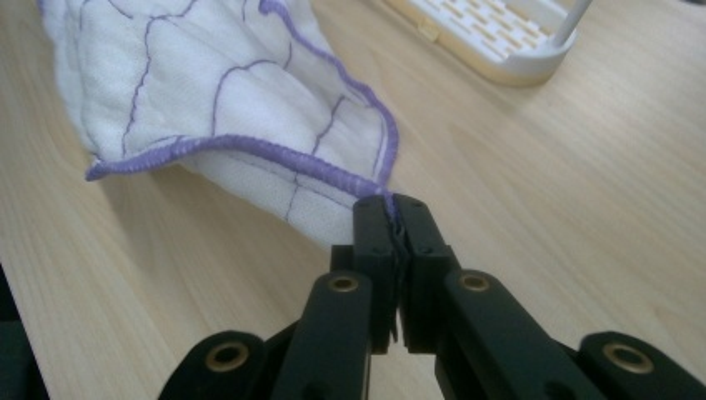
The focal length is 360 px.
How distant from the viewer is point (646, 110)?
236 mm

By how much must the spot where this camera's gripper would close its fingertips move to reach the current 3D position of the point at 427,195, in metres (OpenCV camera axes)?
(0.034, -0.009, 0.097)

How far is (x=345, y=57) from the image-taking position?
0.262 m

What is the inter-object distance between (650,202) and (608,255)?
0.046 metres

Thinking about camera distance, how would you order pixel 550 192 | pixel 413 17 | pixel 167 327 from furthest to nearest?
pixel 413 17 > pixel 550 192 > pixel 167 327

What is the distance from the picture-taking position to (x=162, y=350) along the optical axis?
17.3cm

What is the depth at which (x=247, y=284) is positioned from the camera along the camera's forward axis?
0.187 metres

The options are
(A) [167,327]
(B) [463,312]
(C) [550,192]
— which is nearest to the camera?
(B) [463,312]

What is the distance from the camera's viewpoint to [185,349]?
0.173 metres

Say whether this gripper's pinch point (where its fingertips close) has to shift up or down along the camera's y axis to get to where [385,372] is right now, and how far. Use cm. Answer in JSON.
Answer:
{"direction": "down", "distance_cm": 7.3}

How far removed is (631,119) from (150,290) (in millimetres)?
307

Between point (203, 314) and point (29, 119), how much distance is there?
0.189m

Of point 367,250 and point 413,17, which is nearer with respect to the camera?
point 367,250

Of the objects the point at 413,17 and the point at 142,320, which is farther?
the point at 413,17

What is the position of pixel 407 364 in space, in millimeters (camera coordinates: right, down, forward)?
(26, 77, 169)

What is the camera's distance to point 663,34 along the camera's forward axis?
269 mm

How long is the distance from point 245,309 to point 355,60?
182 millimetres

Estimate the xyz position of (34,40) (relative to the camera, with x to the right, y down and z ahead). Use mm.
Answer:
(-242, -121, 273)

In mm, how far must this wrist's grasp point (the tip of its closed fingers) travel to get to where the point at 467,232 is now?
103

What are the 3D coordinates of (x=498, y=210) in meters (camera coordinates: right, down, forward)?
(0.083, 0.006, 0.205)

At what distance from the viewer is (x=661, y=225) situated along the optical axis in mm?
199

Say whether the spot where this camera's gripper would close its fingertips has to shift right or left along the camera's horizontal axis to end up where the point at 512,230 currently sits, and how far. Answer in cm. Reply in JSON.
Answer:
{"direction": "right", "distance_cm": 7.9}

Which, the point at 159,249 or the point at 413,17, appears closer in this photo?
the point at 159,249

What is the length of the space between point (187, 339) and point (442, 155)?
0.172m

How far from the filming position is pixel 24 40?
0.898 ft

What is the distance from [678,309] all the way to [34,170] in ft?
1.205

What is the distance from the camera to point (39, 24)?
0.281m
